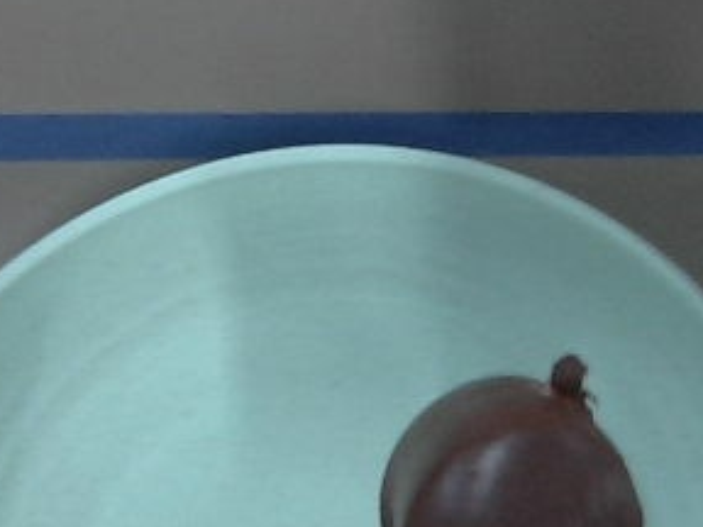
The real-world distance between the point at (474, 369) and the point at (401, 259) is approximately one inch.
A straight line from the point at (86, 469) to the point at (306, 318) would be two inches long.
From the lens, the point at (474, 369) is about nine inches away.
The point at (6, 120) lies at roughly nine inches from the camera.
The depth of the point at (357, 523) is nine inches.
The estimated depth of the point at (306, 318) from the camera is nine inches.
Measured in 3D, the distance from the point at (216, 333) to the point at (357, 523) is two inches.
The depth of the point at (86, 469) is nine inches.
